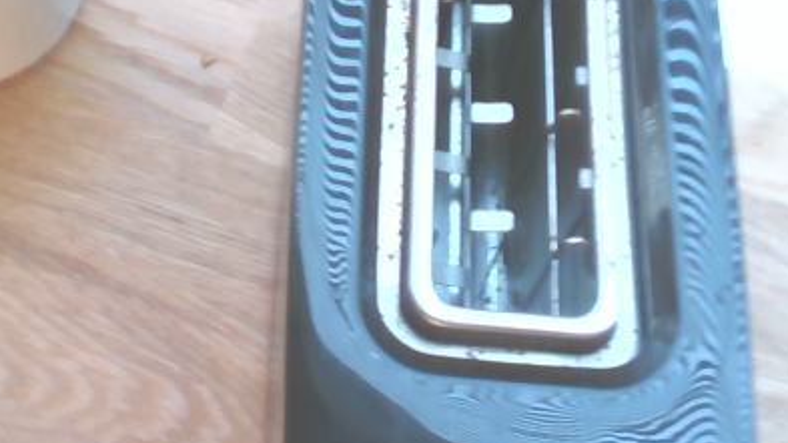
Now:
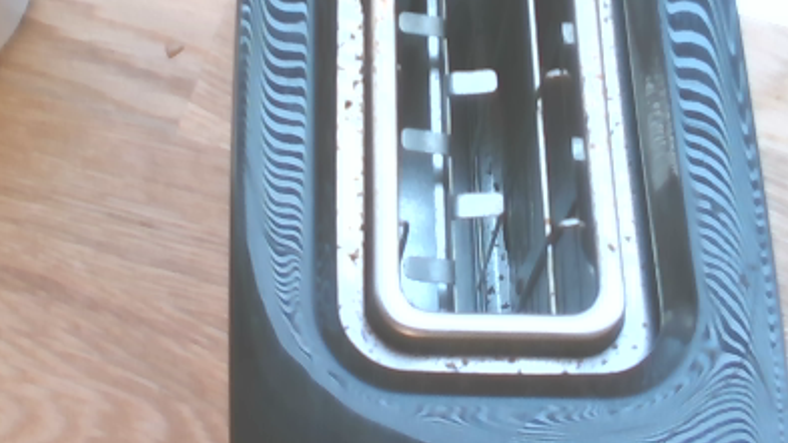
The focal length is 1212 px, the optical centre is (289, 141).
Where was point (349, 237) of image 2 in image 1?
[389, 240]
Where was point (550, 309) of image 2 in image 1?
[553, 313]
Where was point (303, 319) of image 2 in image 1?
[349, 305]
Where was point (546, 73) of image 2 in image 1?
[560, 111]
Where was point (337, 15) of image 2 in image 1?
[385, 48]
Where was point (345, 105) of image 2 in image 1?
[389, 126]
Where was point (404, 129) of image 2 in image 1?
[435, 150]
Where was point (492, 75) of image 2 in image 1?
[508, 107]
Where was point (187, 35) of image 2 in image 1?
[221, 47]
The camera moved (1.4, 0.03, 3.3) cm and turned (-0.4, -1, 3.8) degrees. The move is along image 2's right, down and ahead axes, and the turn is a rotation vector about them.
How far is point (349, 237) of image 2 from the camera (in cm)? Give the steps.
Match in image 1: (389, 240)
Lens distortion: small
Corrected for the turn = (389, 240) rotated by (0.4, 1, -3.8) degrees = (416, 224)
Disparity in x = 416 - 349 = 67 px
Pixels from centre = 416 - 289 = 127 px
Depth = (focal length · move right - pixels from centre · move ahead) / disparity = (1212 · 1.4 - 127 · 3.3) / 67 = (1696.8 - 419.1) / 67 = 1277.7 / 67 = 19.1 cm
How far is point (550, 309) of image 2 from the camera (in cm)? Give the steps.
Match in image 1: (553, 313)
Lens distortion: small
Corrected for the turn = (553, 313) rotated by (0.4, 1, -3.8) degrees = (586, 286)
Disparity in x = 586 - 550 = 36 px
Pixels from centre = 586 - 289 = 297 px
Depth = (focal length · move right - pixels from centre · move ahead) / disparity = (1212 · 1.4 - 297 · 3.3) / 36 = (1696.8 - 980.1) / 36 = 716.7 / 36 = 19.9 cm
